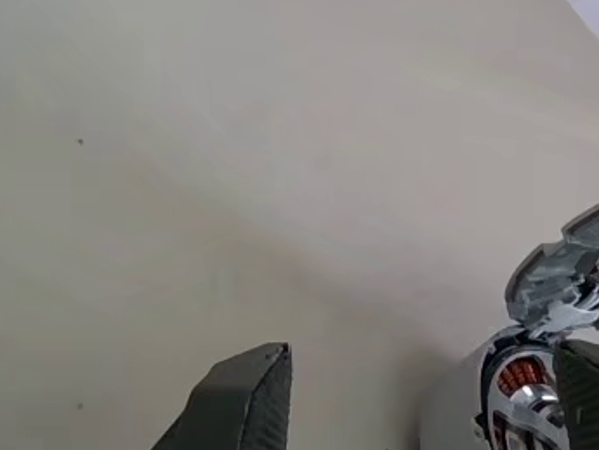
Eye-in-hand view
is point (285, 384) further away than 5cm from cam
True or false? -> True.
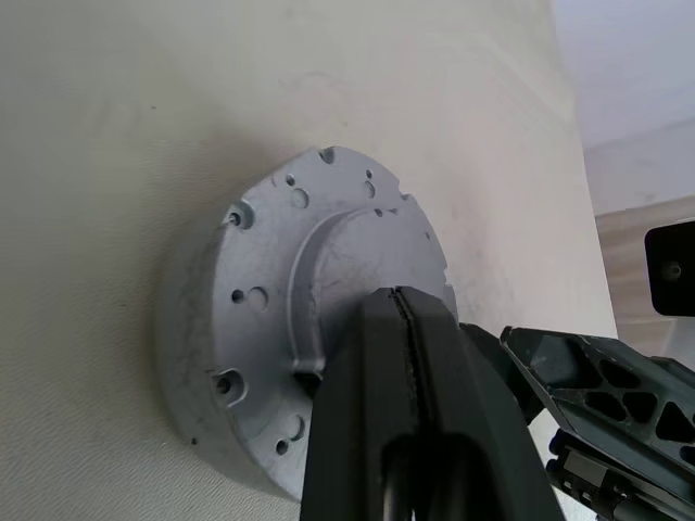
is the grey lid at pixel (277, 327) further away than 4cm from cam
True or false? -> True.
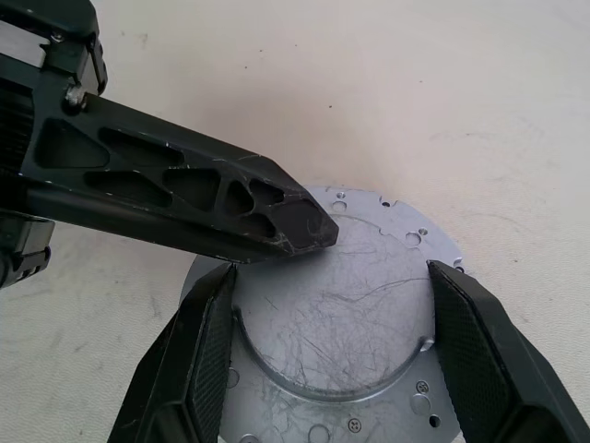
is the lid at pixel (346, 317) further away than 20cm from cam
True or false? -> False.
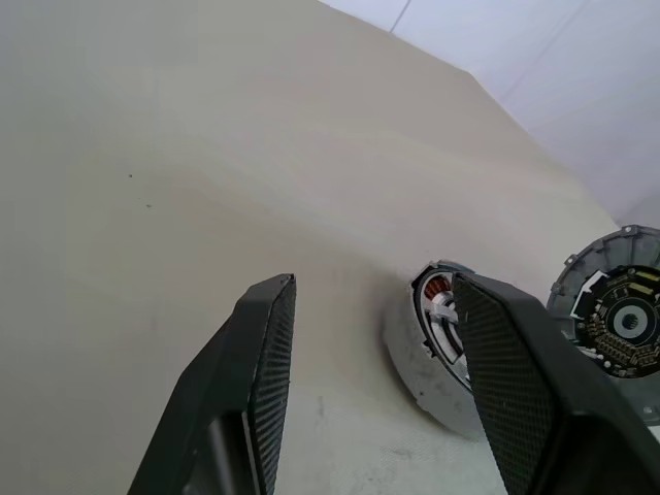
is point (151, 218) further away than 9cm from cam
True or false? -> True.
